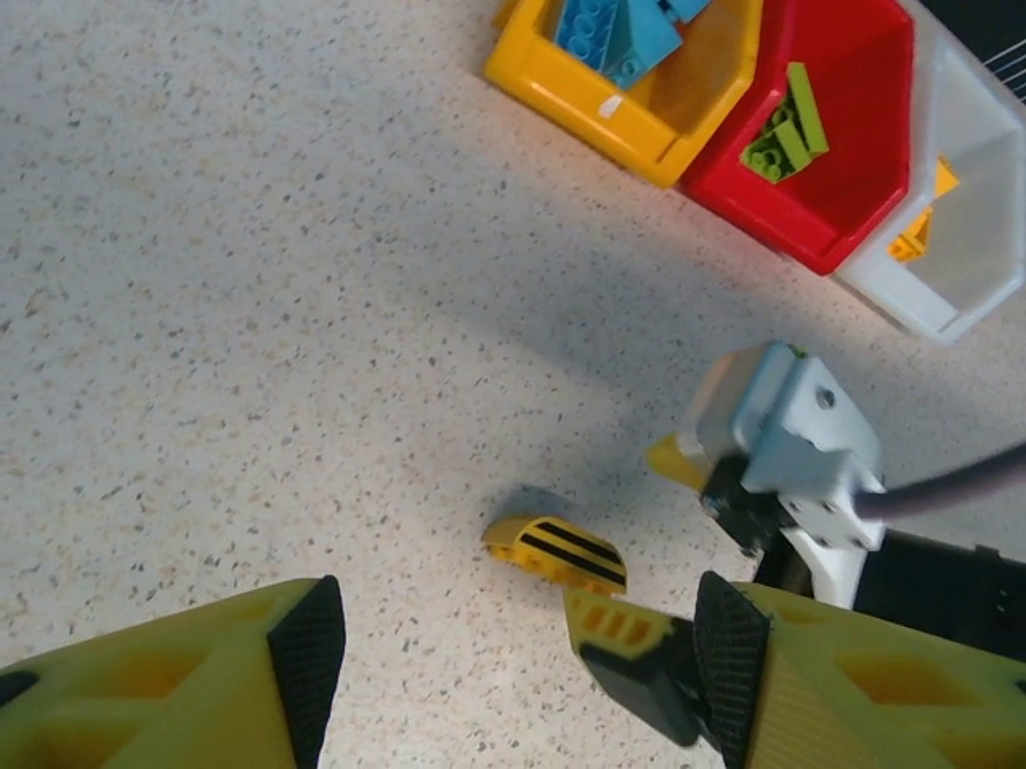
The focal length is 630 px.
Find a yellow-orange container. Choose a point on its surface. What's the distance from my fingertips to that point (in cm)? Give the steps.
Where the fingertips would meet: pixel (521, 612), depth ≈ 9.3 cm
Yellow-orange container: pixel (653, 127), depth ≈ 32.4 cm
Ahead = object depth - fingertip depth = 32.4 - 9.3 = 23.1 cm
Right of the fingertips ≈ 7.2 cm
Down from the fingertips ≈ -16.8 cm
Distance = sqrt(ahead^2 + right^2 + down^2) = sqrt(23.1^2 + 7.2^2 + (-16.8)^2) = 29.5 cm
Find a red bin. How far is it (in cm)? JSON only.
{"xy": [856, 47], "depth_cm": 42.4}
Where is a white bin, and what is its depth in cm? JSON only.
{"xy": [967, 119], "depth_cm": 46.5}
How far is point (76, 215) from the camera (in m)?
0.231
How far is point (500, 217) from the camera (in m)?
0.322
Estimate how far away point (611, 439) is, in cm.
33.3
